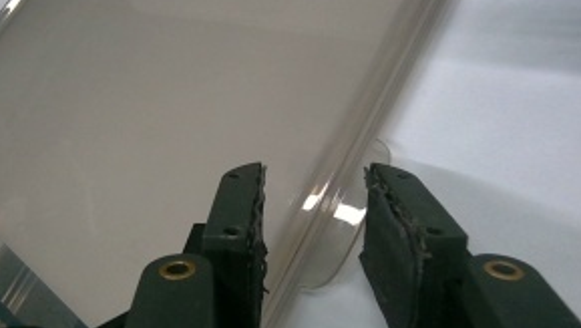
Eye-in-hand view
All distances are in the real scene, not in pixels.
how far between point (244, 115) and point (423, 135) 6.2cm
is point (244, 115) closer than 9cm to the camera no
Relative to the camera, is point (240, 99) farther off than point (423, 135)? yes
How far is it from point (240, 99) over to point (75, 170)? 8.2cm
Please compute the straight-line distance between point (493, 91) and point (531, 278). 6.4cm
